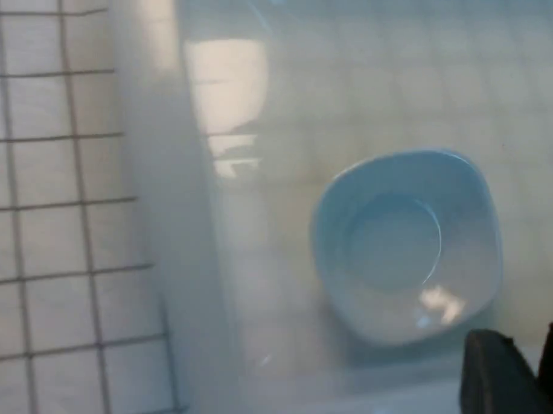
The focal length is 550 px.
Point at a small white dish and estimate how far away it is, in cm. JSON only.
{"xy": [405, 237], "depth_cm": 36.8}
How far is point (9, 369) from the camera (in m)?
0.300
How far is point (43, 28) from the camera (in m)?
0.352
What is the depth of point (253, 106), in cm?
36.9
